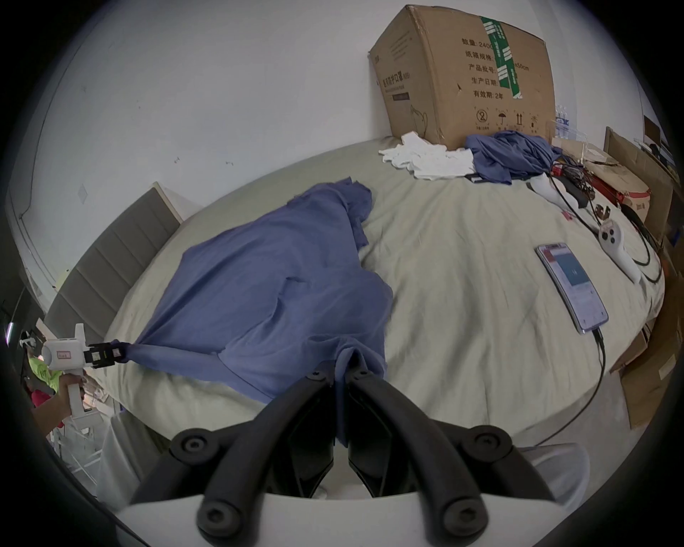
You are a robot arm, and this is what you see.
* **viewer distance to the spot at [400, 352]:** 19 cm
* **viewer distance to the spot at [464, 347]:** 17 cm
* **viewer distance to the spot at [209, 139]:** 83 cm
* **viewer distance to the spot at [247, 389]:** 19 cm
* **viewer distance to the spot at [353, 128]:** 89 cm
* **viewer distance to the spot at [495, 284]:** 20 cm
